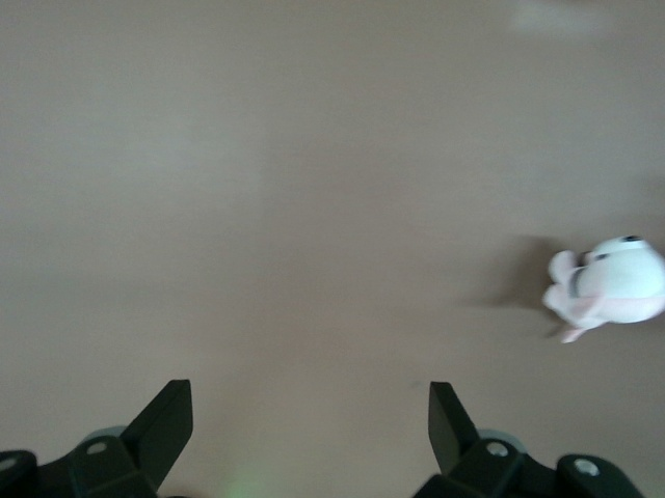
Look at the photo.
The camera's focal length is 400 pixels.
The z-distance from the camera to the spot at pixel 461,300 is 655 millimeters.
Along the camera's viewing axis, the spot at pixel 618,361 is 673 millimeters out.
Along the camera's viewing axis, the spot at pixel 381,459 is 689 millimeters out.
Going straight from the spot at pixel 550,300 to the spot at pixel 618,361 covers 178 millimeters.
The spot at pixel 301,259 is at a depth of 643 millimeters.
